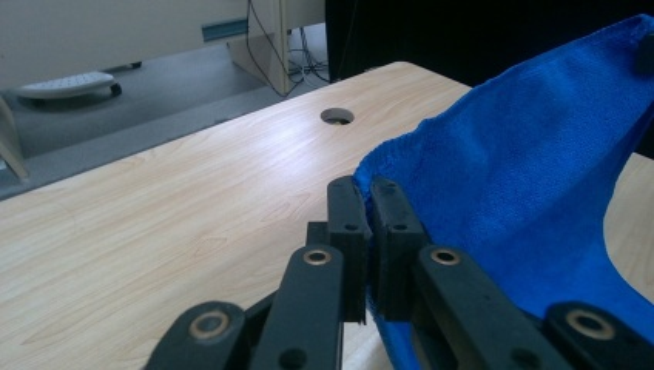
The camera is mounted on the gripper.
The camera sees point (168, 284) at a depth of 276 mm.
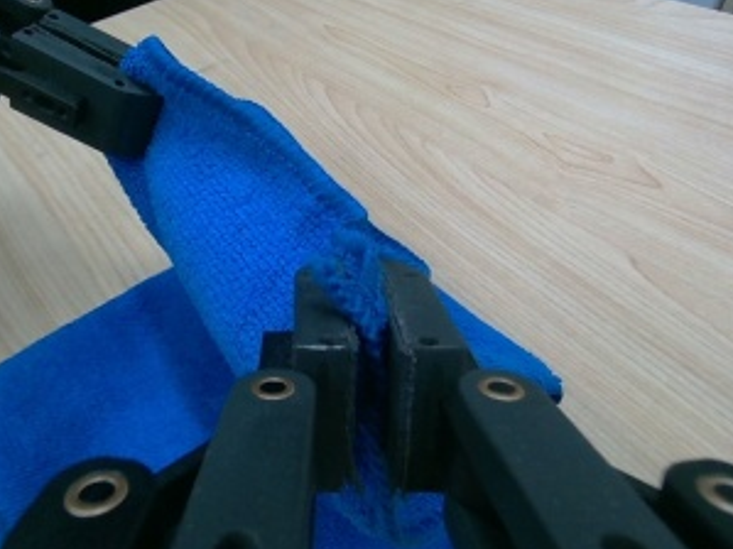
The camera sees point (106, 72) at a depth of 138 mm.
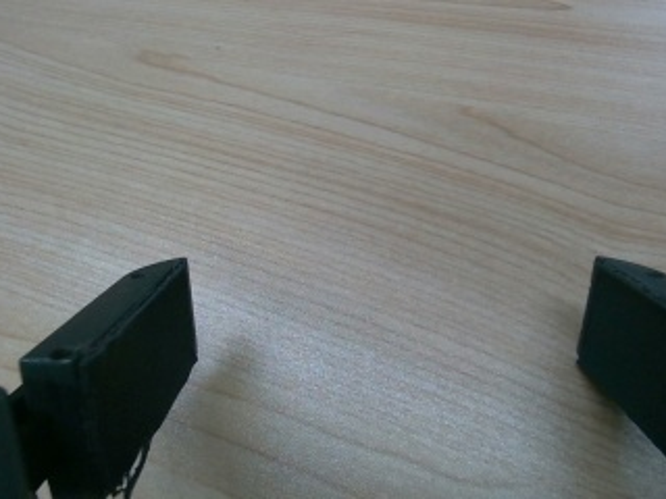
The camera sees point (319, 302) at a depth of 111 mm.
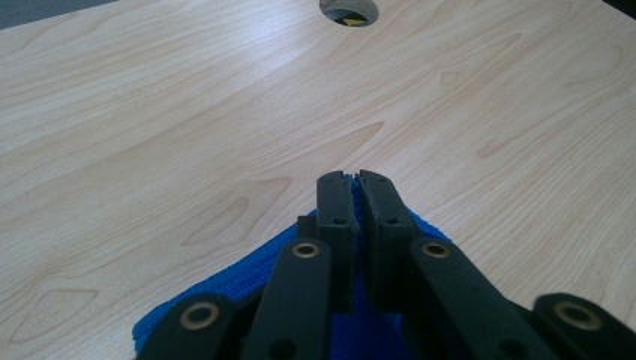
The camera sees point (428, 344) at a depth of 67 mm.
